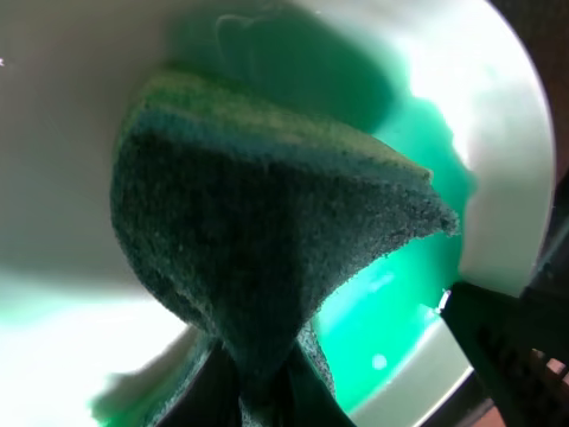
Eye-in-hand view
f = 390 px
Depth comparison of point x=59, y=38 and point x=55, y=275: the farther is point x=55, y=275.
From the lens, point x=63, y=107 is about 0.066m away.
The extra depth of point x=89, y=344 over the dark green sponge at x=266, y=225 is 0.025m.
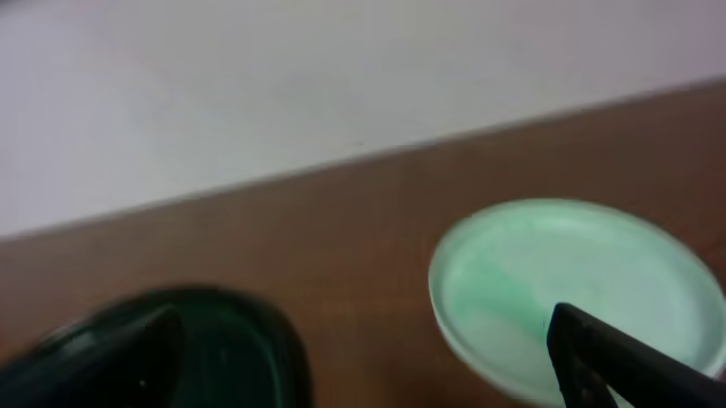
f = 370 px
Depth comparison of point x=296, y=359 and the tray at x=227, y=329: the farther is the tray at x=227, y=329.
From the lens, point x=398, y=353 is about 0.284m away.
The extra depth of point x=598, y=117 over point x=345, y=350 is 0.232m.
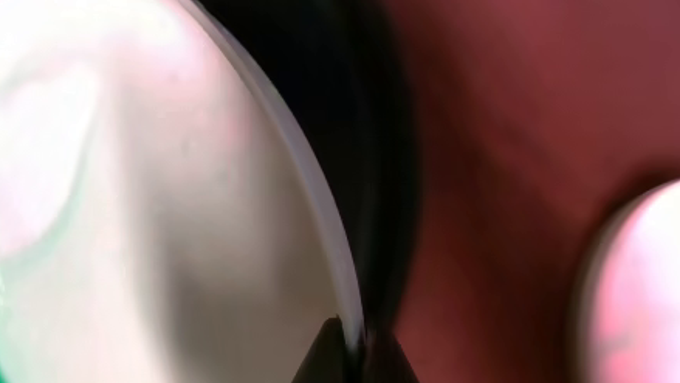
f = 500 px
From the lens, point x=357, y=41 is about 0.247m away.
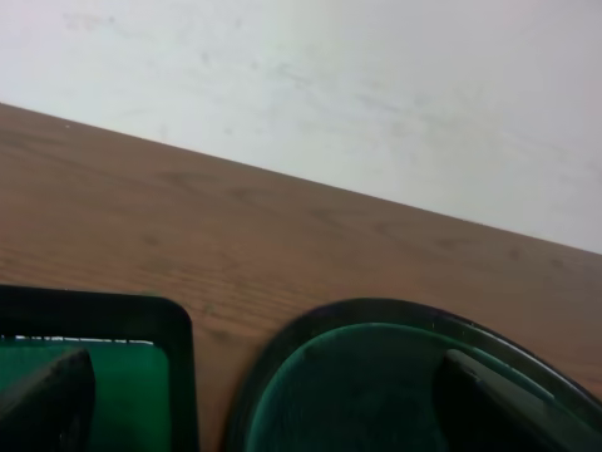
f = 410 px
From the lens, the round tray at x=364, y=376 is about 0.328m away.
